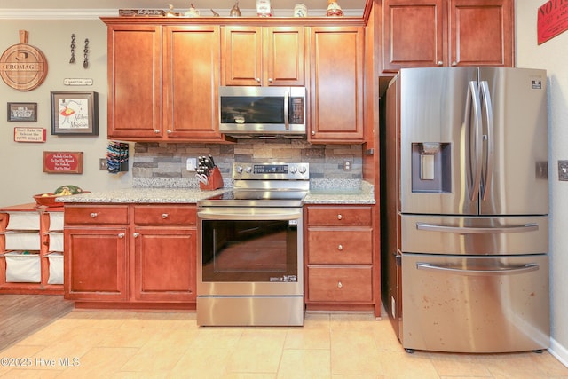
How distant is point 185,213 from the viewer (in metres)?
2.36

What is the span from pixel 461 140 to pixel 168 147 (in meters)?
2.41

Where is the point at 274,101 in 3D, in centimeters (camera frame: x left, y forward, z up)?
(7, 261, 69)

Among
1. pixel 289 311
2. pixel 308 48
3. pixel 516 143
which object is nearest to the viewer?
pixel 516 143

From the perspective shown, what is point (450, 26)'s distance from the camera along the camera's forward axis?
7.45ft

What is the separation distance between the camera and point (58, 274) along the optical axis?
8.94 feet

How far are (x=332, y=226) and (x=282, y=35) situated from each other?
1.59 metres

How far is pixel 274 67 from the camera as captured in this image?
8.83ft

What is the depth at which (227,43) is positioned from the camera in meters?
2.69

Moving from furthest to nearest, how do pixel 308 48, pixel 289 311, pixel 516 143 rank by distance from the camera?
pixel 308 48 → pixel 289 311 → pixel 516 143

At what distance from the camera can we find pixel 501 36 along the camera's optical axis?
2.25 m

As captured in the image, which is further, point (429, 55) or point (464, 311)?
point (429, 55)

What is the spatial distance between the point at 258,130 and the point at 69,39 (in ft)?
6.86

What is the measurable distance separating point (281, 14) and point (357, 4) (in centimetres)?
68

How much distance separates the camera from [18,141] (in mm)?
3135

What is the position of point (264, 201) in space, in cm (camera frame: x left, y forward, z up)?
(13, 223, -8)

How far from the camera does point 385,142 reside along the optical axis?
95.7 inches

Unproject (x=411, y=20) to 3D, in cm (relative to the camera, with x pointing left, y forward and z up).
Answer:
(-87, 227, 115)

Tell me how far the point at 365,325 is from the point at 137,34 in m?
2.83

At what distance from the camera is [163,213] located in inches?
93.0

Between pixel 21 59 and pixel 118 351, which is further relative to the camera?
pixel 21 59

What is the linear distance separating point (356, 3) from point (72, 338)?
3367mm
